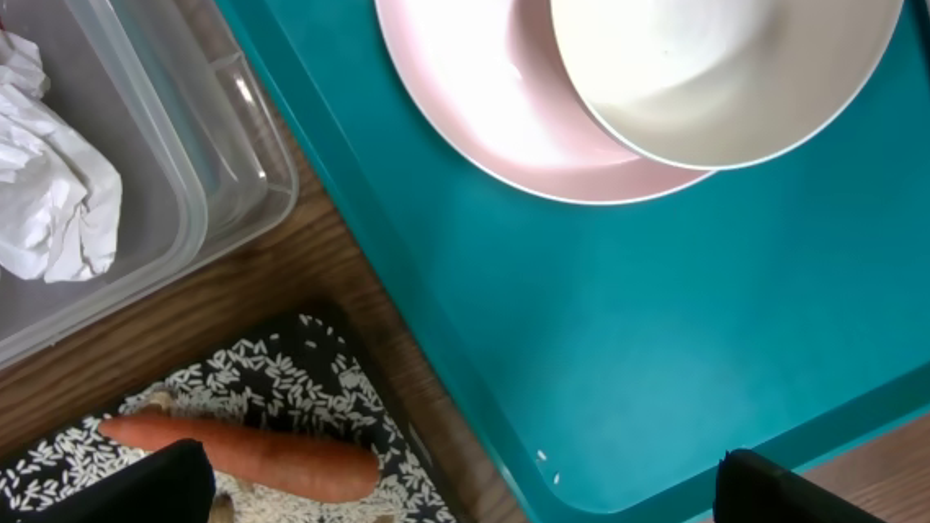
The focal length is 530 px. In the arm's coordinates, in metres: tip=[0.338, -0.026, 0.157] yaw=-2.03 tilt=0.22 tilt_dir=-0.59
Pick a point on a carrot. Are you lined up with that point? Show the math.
Carrot: at (324, 469)
Going straight down, the gripper lands at: (454, 271)
Gap right in the image: about -0.060 m
Gap up in the image: about -0.088 m
Image right, in the arm's axes = (cos(yaw), sin(yaw)) = (cos(-2.03), sin(-2.03)) = (-0.443, -0.896)
Image up, in the arm's axes = (-sin(yaw), cos(yaw)) = (0.896, -0.443)
Move = gap right * image right + gap up * image up = -0.060 * (-0.443, -0.896) + (-0.088) * (0.896, -0.443) = (-0.052, 0.093) m
Target = tip + move = (0.338, -0.026) + (-0.052, 0.093) = (0.286, 0.067) m
Distance to move = sqrt((-0.052)^2 + 0.093^2) = 0.107 m
Lined up (within 0.02 m)? 0.107 >= 0.02, so no
